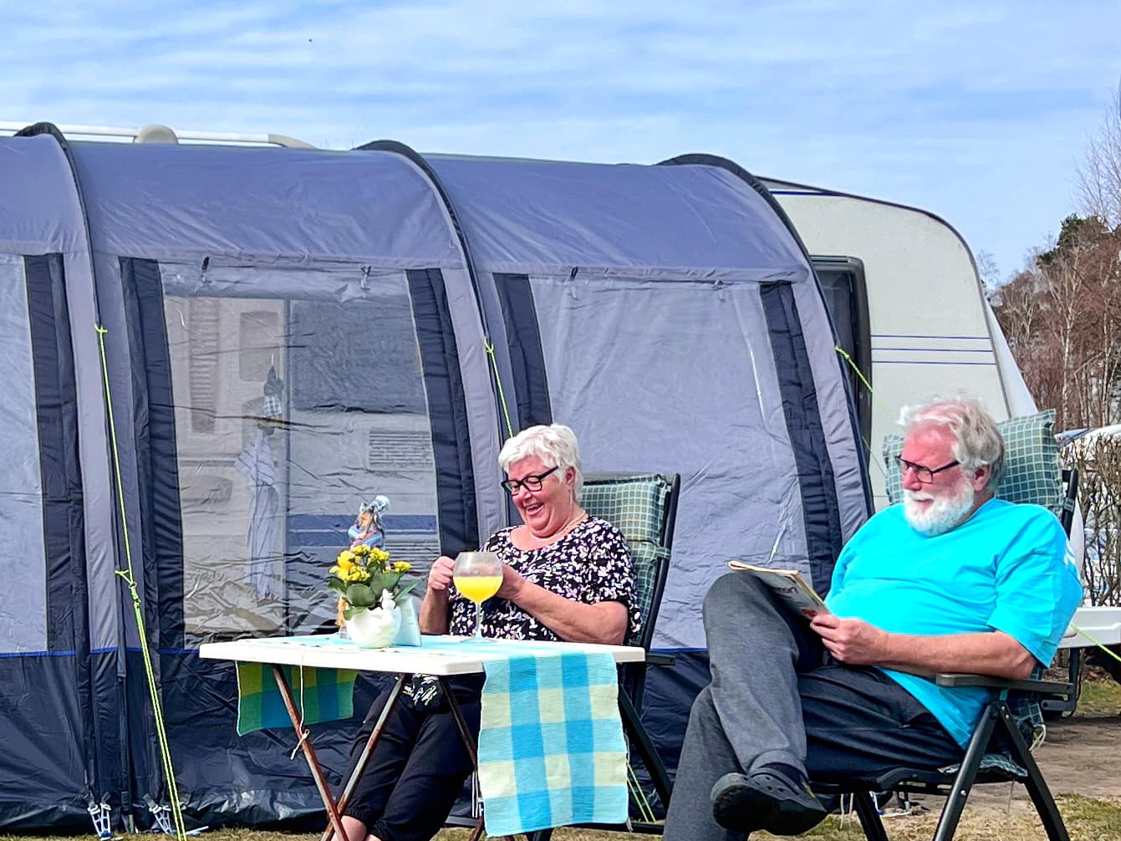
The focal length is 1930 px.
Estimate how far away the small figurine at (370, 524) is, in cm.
398.4
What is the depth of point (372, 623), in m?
3.805
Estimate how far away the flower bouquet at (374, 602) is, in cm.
383.6
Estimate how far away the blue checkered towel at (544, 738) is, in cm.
363.5
